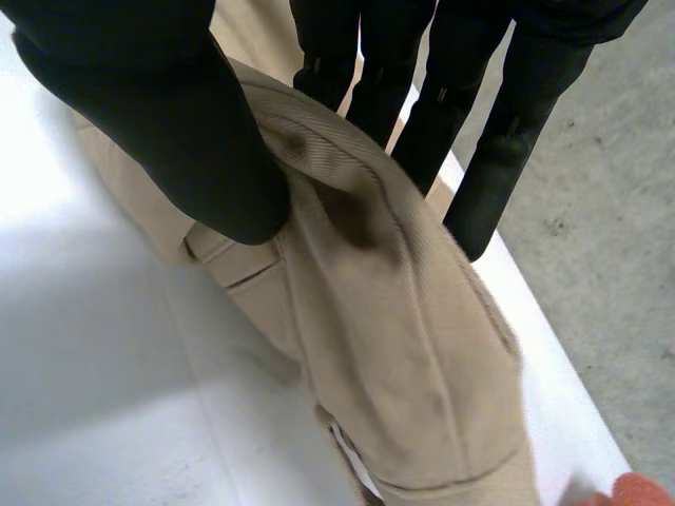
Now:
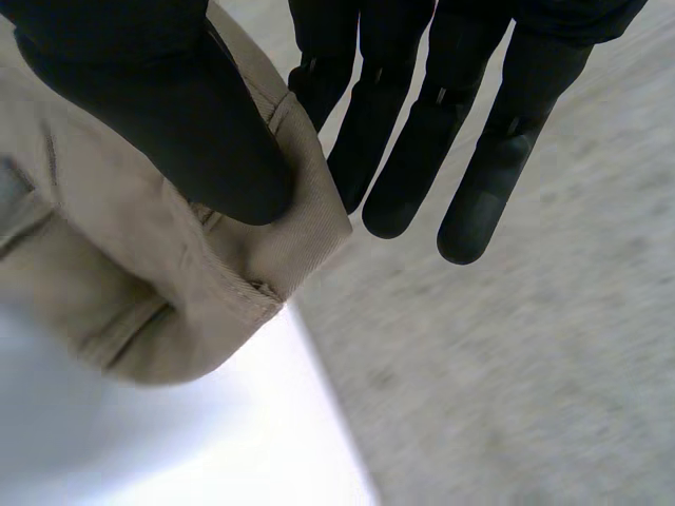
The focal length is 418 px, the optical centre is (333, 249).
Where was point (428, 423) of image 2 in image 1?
[603, 262]
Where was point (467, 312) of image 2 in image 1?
[650, 156]
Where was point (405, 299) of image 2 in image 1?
[579, 152]
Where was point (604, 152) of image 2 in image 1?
out of view
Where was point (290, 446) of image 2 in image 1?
[483, 276]
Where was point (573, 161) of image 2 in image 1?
out of view
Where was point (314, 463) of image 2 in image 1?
[501, 291]
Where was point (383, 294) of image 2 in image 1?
[555, 149]
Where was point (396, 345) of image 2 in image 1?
[569, 195]
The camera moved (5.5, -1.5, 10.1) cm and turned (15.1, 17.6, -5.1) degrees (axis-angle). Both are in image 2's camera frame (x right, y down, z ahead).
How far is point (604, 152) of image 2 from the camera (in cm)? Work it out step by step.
Same point in image 1: out of view, so can't triangulate
Depth by eye ~ 48.6 cm
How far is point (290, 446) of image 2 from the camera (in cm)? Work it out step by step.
Same point in image 1: (483, 276)
Lens distortion: small
With the camera's turn undone = (483, 276) rotated by (-15.1, -17.6, 5.1) degrees = (345, 395)
Shift in x = 345 - 290 = 55 px
Pixels from centre = 345 - 333 = 12 px
Depth = (focal length * move right - pixels from centre * move ahead) / shift = (418 * 5.5 - 12 * 10.1) / 55 = (2299 - 121.2) / 55 = 2177.8 / 55 = 39.6 cm
